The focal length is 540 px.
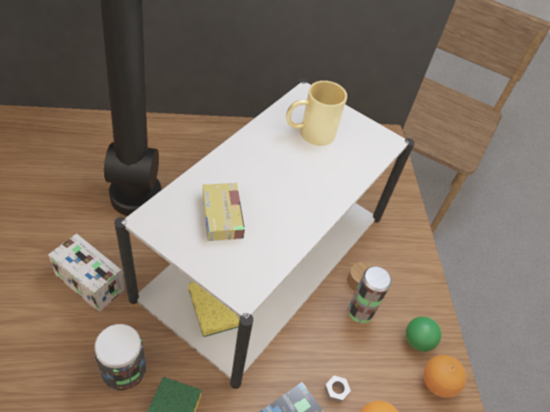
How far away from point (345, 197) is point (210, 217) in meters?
0.245

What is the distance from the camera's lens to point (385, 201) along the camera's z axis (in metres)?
1.177

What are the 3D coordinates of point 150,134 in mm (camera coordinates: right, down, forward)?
(-305, -176, 1328)

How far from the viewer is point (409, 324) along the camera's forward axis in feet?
3.382

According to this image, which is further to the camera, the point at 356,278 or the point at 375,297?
the point at 356,278

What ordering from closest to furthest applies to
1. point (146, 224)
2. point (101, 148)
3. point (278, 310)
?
point (146, 224)
point (278, 310)
point (101, 148)

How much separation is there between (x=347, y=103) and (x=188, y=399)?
0.831 metres

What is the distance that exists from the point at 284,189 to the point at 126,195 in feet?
1.286

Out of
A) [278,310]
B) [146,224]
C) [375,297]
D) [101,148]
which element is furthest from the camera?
[101,148]

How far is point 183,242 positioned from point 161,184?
0.422m

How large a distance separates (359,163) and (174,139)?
1.733 feet

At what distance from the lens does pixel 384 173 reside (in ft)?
4.391

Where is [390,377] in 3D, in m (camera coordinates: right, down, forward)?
(0.216, 0.320, 1.008)

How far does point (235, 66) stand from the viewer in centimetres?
128.0

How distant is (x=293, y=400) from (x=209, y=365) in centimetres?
16.6

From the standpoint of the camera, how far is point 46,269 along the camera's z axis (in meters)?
1.062

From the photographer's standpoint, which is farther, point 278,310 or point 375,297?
point 278,310

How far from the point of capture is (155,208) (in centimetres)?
87.8

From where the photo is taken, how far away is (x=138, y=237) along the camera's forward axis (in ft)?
2.766

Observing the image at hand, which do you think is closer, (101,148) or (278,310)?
(278,310)

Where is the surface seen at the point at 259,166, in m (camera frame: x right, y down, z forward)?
(-0.027, -0.070, 0.962)

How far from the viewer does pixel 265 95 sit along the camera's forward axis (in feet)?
4.442

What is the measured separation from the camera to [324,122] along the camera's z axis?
96.8 cm
